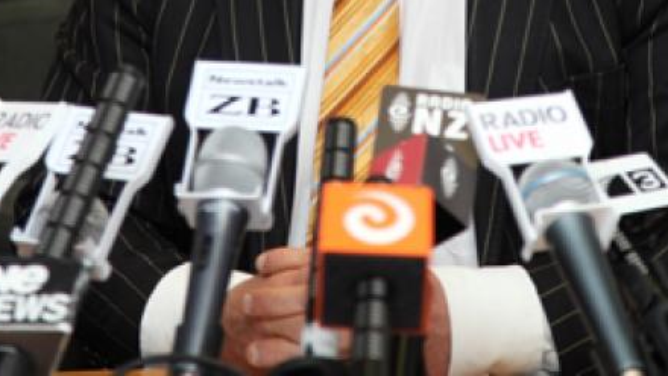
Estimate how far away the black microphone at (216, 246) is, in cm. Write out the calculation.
Opposite edges: (236, 127), (200, 375)
Physical span across the line of sight ≈ 11.9 cm
Span in pixels = sqrt((236 - 200)^2 + (375 - 127)^2) = 251 px
Focal length ≈ 3430 px
Distance = focal length * physical span / span in pixels = 3430 * 11.9 / 251 = 162.6 cm
